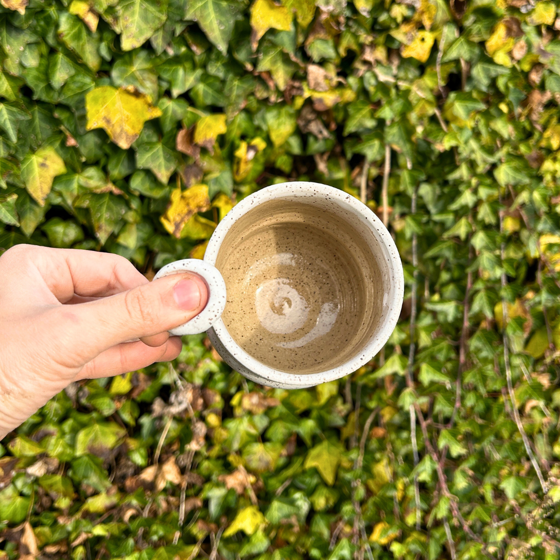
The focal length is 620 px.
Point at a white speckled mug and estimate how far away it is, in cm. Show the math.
Location: (298, 286)
Edges: (170, 331), (397, 251)
Span in the image = sqrt((397 - 170)**2 + (331 - 251)**2) = 241 px
Real span ~ 10.3 cm
Distance from the camera = focal length * real span / span in the image = 620 * 10.3 / 241 = 26.5 cm
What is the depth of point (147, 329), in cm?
22.3
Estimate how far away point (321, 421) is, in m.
0.358
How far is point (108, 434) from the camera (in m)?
0.324
